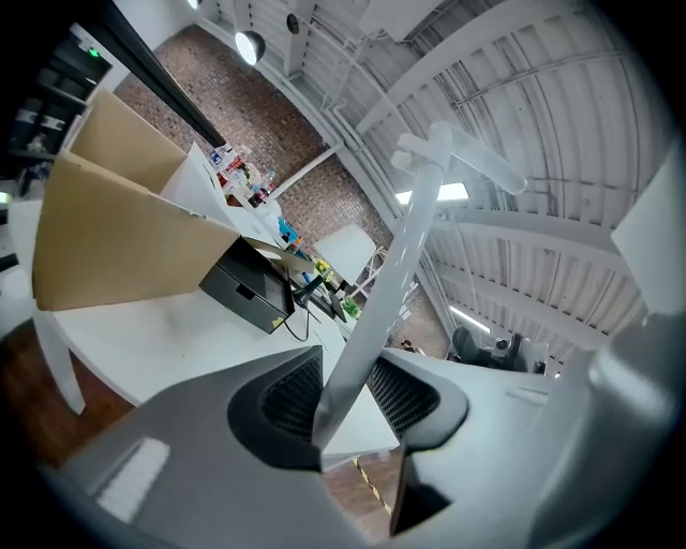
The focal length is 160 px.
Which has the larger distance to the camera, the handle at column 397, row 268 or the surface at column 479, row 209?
surface at column 479, row 209

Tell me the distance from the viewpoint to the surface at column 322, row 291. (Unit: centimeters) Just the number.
114.4

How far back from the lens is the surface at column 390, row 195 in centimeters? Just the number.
281.9

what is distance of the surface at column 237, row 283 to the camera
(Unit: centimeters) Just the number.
25.6

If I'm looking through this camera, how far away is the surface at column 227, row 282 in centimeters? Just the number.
24.7

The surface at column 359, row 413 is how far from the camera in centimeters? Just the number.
32.4

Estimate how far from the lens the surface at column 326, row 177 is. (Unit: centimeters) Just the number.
274.7

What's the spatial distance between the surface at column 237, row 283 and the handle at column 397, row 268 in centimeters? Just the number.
27.3

